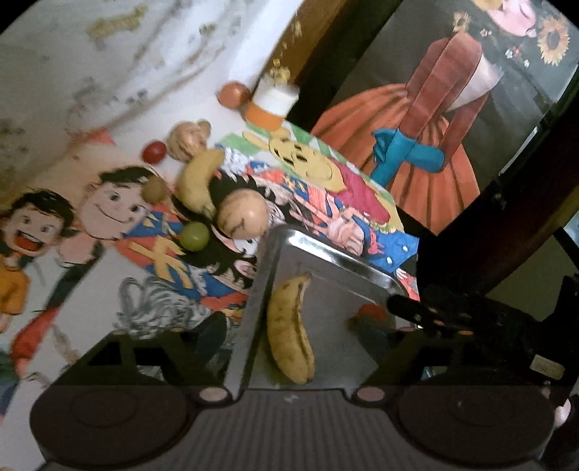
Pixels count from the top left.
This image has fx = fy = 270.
Pixel (118, 287) lies at roughly 0.172 m from the camera.
Between the spotted yellow banana located at (290, 332) and the shiny rectangular metal tray located at (327, 249), the object deeper in the scene is the shiny rectangular metal tray.
The distance between the lens and pixel (314, 38) is 0.445 m.
Comparing how far pixel (157, 460) and pixel (176, 270) are from the camera, the nearer is pixel (157, 460).
The vector from pixel (157, 460) to the spotted yellow banana located at (290, 332) has a length of 0.173 m.
The depth at pixel (297, 133) is 0.573 m.
From the viewpoint of this photo, pixel (458, 145) is 0.695 m away.
